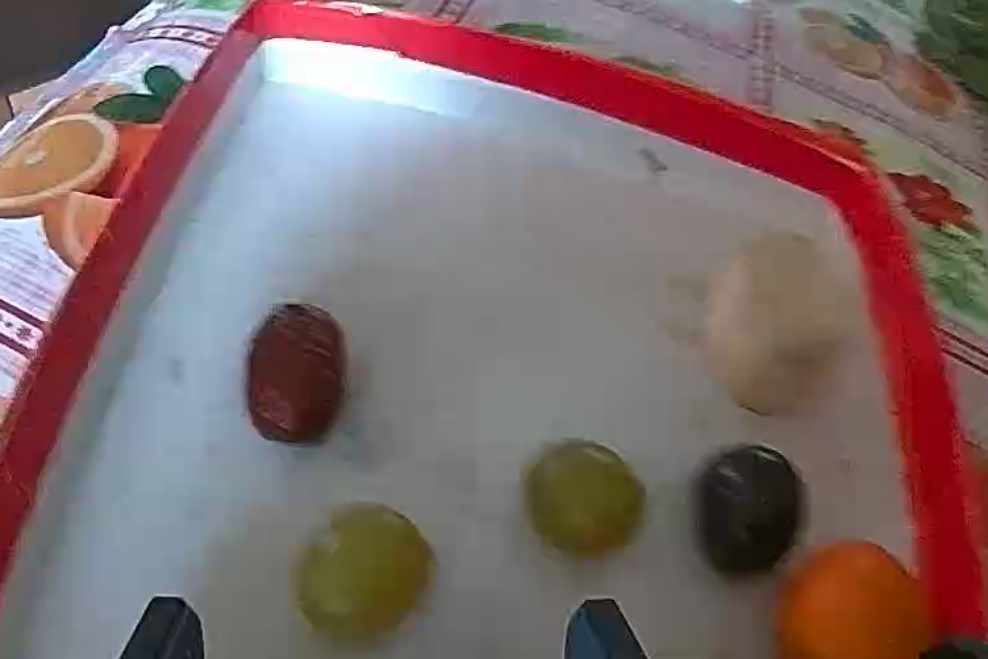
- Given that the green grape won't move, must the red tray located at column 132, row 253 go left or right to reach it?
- Right.
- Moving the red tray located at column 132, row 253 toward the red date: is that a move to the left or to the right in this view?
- Right.
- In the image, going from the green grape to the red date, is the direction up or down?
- Up.
